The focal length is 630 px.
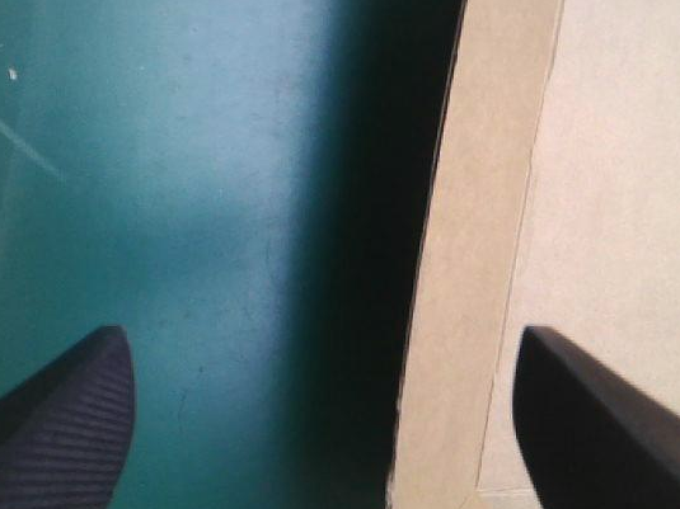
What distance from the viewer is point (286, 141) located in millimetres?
239

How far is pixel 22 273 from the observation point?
212mm

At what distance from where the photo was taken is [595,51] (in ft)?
0.931

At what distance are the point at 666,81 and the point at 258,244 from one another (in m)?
0.210

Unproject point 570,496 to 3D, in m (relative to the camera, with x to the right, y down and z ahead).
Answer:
(0.035, 0.037, 0.102)

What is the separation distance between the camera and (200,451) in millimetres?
240

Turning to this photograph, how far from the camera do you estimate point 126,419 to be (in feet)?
0.381

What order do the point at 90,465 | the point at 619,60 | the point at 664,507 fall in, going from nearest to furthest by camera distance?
1. the point at 664,507
2. the point at 90,465
3. the point at 619,60

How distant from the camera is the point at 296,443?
254 mm

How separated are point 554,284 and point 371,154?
106 mm

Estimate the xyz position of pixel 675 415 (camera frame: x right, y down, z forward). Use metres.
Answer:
(0.046, 0.022, 0.090)

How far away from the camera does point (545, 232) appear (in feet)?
0.934

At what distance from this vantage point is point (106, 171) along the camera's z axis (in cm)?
21.8

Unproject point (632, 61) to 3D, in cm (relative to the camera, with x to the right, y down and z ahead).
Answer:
(13.5, -9.0, 29.1)

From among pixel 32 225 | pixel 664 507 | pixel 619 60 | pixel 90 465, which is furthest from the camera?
pixel 619 60

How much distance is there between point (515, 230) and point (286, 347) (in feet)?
0.363

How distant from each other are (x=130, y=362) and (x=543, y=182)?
0.216m

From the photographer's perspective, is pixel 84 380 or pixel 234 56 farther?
pixel 234 56

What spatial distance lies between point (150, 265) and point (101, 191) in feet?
0.104

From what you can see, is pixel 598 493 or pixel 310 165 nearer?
pixel 598 493

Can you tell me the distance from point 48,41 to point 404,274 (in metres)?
0.159

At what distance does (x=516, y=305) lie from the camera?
0.930ft

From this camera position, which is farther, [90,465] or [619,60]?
[619,60]
